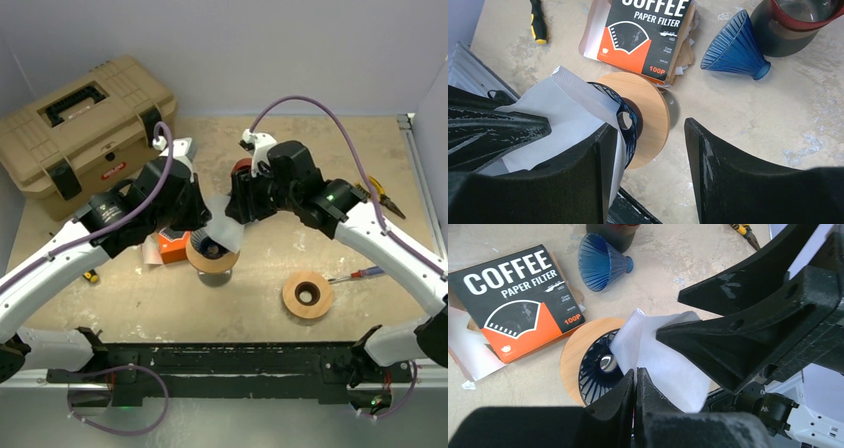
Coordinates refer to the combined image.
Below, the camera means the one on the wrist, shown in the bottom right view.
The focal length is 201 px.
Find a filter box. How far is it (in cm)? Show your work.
Position in the image: (518, 303)
Opposite edges: (495, 259), (539, 346)
Size in the image = sqrt((539 - 495)**2 + (346 - 259)**2) = 97 px
Actual size ~ 13.4 cm
Depth = focal length * actual size / size in the image = 201 * 13.4 / 97 = 27.8 cm
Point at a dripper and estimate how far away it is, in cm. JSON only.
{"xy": [597, 368], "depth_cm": 24.9}
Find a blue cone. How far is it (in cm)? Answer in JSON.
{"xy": [599, 254], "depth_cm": 37.2}
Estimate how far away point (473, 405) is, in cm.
30.9
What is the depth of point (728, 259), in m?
0.521
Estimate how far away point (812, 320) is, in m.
0.083
